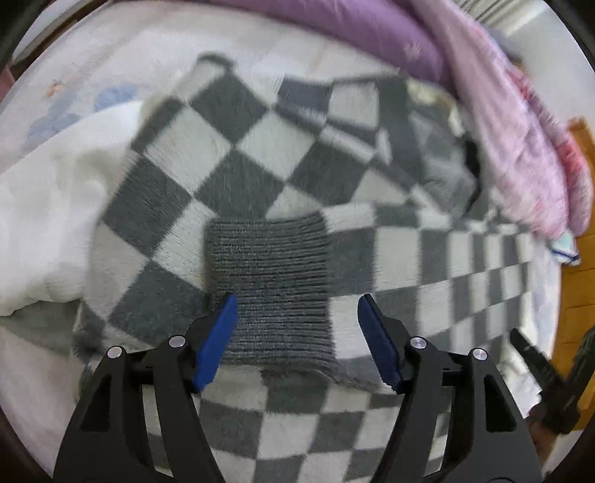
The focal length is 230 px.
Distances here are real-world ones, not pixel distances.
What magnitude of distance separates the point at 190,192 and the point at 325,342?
13.9cm

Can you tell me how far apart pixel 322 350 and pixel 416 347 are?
8.3cm

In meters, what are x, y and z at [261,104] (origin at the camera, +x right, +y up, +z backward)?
(-0.033, 0.126, -0.181)

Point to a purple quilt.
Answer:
(356, 33)

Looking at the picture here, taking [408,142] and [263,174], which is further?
[408,142]

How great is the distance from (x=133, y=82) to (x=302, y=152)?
0.679ft

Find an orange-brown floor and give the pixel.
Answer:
[576,297]

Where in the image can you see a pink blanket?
[521,141]

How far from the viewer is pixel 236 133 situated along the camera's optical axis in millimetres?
167

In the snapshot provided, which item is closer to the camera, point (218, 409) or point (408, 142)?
point (218, 409)

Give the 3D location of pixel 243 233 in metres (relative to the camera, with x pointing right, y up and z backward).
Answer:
(-0.037, 0.005, -0.153)

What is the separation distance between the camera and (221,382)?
137 millimetres

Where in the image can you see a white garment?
(48, 207)

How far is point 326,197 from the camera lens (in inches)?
7.20

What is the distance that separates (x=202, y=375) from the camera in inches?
2.56

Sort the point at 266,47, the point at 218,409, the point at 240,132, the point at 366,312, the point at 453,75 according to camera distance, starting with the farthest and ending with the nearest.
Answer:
the point at 453,75, the point at 266,47, the point at 240,132, the point at 218,409, the point at 366,312

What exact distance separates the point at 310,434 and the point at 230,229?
18.6 cm

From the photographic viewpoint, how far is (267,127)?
0.178 meters

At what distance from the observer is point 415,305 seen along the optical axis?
171 millimetres

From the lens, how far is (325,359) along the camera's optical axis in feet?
0.454

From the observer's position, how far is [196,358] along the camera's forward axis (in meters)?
0.068
